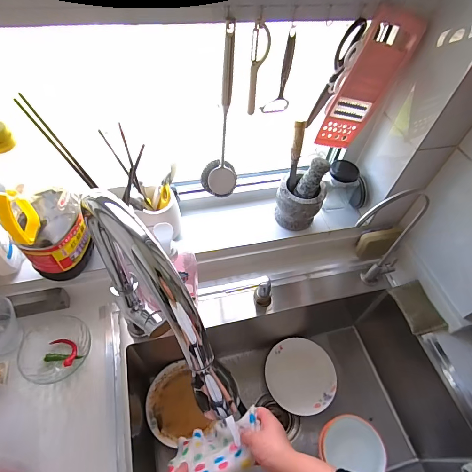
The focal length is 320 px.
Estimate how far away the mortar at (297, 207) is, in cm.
73.0
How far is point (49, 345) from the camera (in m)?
0.573
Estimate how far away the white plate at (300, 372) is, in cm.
79.2
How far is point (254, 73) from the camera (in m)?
0.527
